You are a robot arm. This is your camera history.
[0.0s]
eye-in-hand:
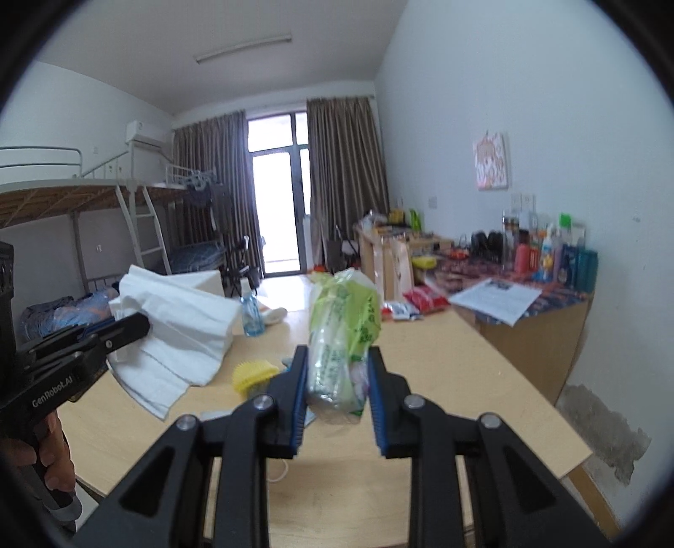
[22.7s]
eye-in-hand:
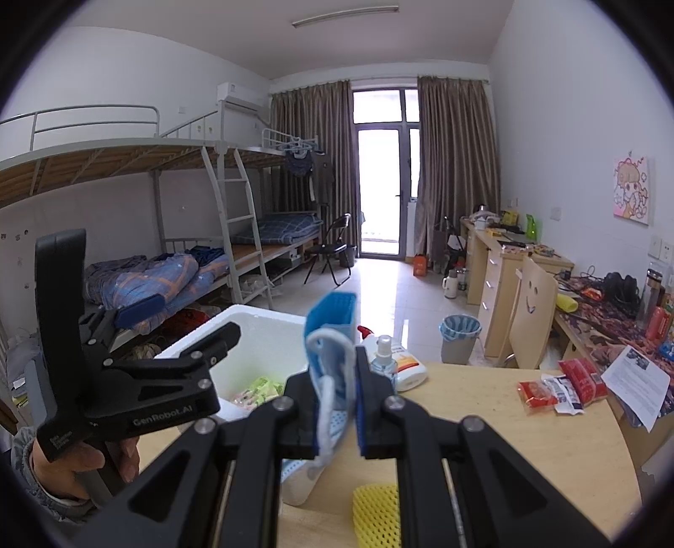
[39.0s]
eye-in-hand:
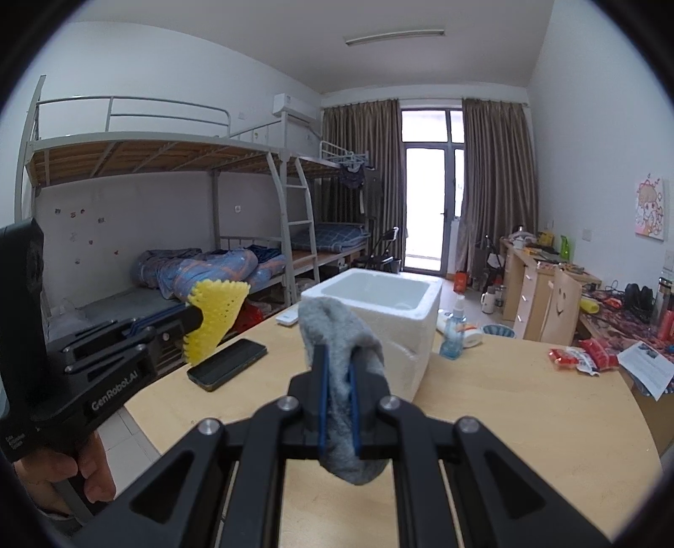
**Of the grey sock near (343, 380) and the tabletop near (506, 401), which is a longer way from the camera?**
tabletop

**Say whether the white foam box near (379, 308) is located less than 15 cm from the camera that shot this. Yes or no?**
no

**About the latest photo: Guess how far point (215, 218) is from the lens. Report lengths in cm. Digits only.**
246.9

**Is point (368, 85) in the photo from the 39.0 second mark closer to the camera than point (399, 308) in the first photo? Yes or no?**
no

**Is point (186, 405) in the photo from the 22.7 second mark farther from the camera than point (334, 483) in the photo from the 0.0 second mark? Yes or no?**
no

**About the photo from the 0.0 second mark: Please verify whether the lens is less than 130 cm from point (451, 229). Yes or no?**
no

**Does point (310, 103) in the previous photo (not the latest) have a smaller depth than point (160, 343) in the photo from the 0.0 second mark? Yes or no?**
no

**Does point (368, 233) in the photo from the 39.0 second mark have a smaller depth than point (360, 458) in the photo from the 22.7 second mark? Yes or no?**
no

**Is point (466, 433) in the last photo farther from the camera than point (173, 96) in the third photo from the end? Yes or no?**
no

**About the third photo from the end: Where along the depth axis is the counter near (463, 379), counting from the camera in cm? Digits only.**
35.0

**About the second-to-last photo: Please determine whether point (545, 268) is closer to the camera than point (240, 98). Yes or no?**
yes

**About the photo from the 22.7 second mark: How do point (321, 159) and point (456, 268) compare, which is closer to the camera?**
point (456, 268)

